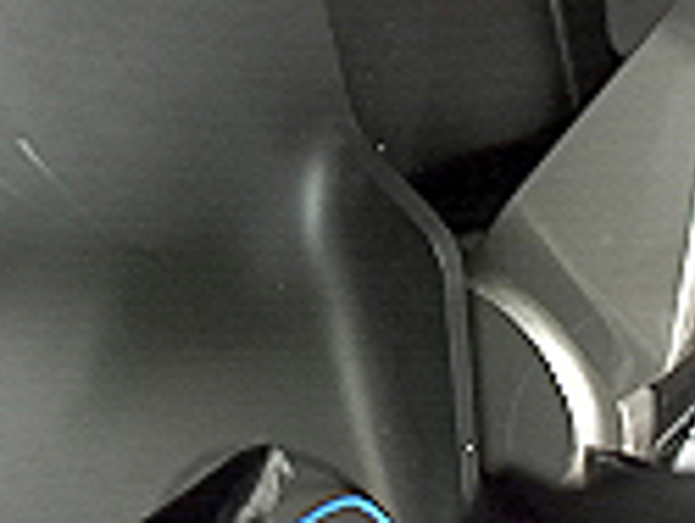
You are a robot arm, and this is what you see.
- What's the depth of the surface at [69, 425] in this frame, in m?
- 0.162 meters.
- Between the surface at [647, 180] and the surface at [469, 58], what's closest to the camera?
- The surface at [647, 180].
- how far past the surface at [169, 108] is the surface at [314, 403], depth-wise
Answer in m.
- 0.044 meters.
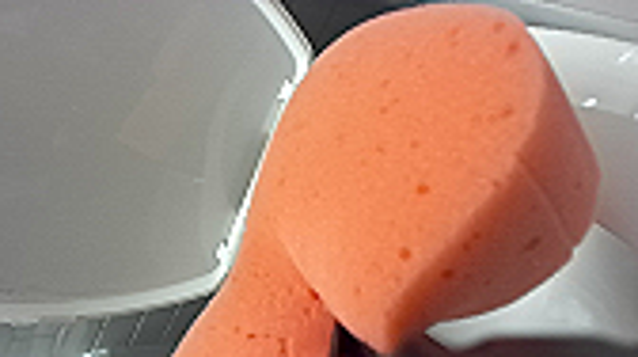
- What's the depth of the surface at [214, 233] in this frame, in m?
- 0.362 meters.
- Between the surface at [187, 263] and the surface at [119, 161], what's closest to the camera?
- The surface at [119, 161].
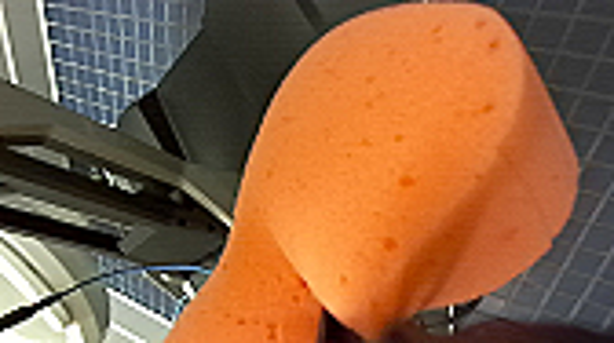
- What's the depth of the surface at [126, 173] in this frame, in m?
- 0.323 meters.
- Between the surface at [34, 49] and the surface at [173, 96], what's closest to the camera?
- The surface at [173, 96].
